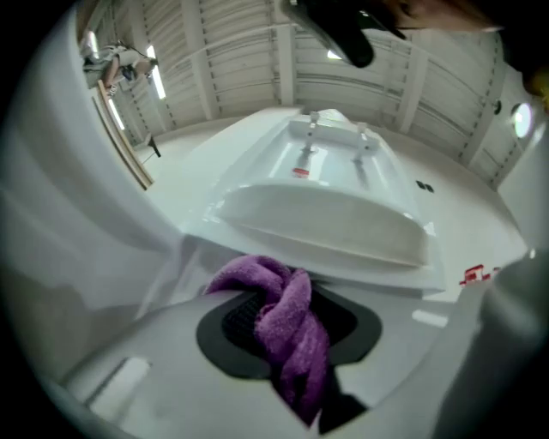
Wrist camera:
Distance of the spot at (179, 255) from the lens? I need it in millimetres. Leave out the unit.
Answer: 95
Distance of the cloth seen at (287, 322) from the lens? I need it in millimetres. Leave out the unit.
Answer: 71
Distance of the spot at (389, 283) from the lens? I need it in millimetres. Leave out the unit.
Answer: 74
